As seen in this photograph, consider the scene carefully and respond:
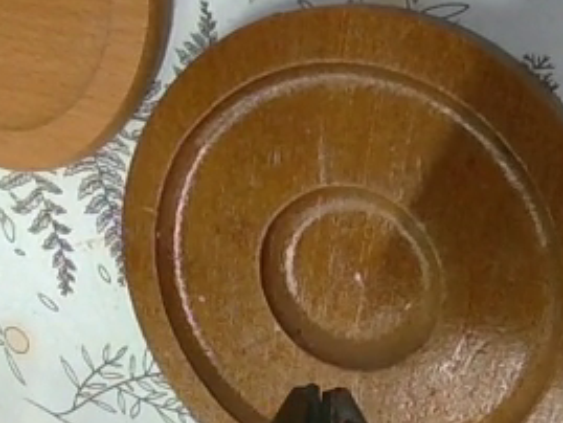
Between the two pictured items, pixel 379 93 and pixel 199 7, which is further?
pixel 199 7

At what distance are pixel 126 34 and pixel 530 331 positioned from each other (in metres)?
0.104

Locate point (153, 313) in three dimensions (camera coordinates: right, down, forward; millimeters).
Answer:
(-30, 24, 191)

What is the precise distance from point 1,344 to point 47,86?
0.082m

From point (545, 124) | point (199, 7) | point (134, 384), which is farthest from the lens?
point (134, 384)

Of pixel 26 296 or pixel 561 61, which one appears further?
pixel 26 296

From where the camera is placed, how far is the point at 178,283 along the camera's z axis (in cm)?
18.9

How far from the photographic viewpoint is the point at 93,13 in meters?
0.184

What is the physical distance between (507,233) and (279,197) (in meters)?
0.048

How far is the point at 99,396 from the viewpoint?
0.732 feet

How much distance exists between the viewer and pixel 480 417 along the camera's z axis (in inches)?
6.43

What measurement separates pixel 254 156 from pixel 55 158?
2.12 inches

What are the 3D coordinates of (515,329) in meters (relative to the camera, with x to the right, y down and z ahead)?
(0.046, 0.023, 0.156)

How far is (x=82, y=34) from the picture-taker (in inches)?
7.35

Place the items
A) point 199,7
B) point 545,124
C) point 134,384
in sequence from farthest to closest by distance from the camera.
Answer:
point 134,384, point 199,7, point 545,124

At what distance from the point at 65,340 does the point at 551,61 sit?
0.144m

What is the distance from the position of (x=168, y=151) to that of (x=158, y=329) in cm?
4.2

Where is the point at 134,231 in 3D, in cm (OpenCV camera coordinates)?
(-3.3, 0.5, 18.8)

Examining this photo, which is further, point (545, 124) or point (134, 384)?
point (134, 384)

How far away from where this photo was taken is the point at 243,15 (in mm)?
176

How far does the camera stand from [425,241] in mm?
161

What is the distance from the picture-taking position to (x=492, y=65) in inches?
5.66

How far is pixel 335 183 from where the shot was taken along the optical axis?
16.6 centimetres
